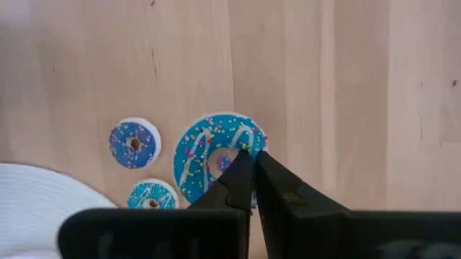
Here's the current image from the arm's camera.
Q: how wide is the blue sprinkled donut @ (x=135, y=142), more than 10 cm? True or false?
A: false
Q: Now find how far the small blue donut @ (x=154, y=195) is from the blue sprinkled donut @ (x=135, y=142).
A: ~5.4 cm
